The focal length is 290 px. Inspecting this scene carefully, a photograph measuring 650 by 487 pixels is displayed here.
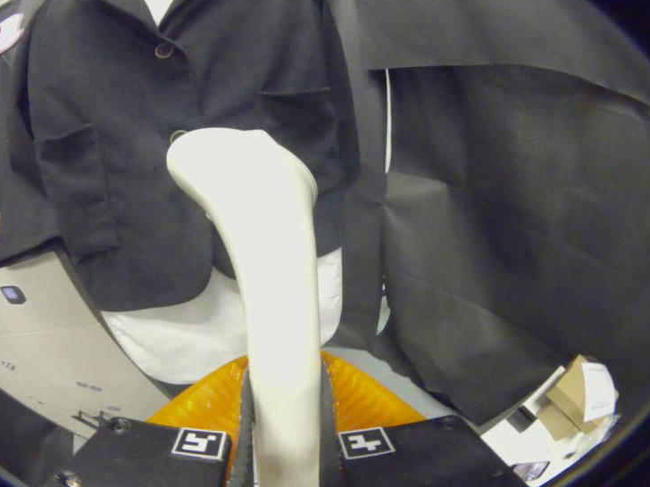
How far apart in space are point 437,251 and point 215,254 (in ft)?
2.429

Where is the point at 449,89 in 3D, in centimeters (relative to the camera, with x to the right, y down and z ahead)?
(34.3, -45.6, 59.6)

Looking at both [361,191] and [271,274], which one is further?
[361,191]

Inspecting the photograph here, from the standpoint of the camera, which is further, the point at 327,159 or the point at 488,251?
the point at 488,251

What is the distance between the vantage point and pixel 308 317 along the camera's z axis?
116 mm

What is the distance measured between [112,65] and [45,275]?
1.029 feet

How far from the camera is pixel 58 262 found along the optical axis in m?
0.246

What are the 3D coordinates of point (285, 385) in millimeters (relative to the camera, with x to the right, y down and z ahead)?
(-14, 65, 101)

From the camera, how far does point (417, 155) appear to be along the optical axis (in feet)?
2.683

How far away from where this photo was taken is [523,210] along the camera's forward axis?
22.63 inches

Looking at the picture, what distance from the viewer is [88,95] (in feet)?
0.575

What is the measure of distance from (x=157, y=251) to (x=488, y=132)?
0.729m

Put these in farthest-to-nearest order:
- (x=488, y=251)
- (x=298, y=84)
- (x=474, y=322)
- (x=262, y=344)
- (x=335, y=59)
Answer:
(x=474, y=322) > (x=488, y=251) > (x=335, y=59) > (x=298, y=84) > (x=262, y=344)

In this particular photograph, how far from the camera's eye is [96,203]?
226 mm

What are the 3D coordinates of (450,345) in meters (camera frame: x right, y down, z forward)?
(0.471, 0.424, 0.920)

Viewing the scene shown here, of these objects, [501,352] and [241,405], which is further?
[501,352]

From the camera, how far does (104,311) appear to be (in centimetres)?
27.4

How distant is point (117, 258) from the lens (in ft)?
0.842

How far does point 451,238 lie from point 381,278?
0.371 metres

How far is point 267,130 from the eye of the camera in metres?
0.294

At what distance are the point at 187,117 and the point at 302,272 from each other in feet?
0.796

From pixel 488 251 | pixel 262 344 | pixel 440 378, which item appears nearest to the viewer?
pixel 262 344

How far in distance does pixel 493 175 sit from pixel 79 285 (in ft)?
2.881
